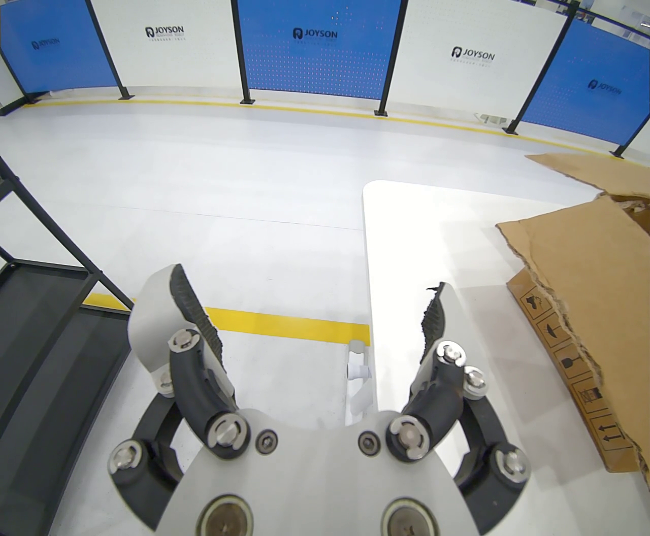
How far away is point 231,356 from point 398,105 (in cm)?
269.9

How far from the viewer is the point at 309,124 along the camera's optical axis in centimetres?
217.5

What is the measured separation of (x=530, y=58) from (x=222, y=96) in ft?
9.606

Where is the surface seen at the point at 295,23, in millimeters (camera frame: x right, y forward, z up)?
(-169, 1948, 2134)

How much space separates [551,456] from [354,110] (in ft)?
9.395

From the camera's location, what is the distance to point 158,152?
5.767ft

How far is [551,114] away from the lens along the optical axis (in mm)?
2244

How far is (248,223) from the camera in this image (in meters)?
1.365

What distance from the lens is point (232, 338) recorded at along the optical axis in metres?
0.970

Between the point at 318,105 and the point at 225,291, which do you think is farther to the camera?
the point at 318,105

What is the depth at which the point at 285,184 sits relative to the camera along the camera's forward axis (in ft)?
5.238

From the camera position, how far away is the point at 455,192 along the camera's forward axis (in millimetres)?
475

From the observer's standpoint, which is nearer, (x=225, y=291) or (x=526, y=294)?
(x=526, y=294)

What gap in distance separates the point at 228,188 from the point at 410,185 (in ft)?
4.423

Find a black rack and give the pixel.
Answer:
(45, 326)

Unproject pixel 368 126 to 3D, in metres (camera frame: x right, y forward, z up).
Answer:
(0.488, 2.207, 1.353)

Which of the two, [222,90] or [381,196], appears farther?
[222,90]

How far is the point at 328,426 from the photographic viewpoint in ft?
2.677
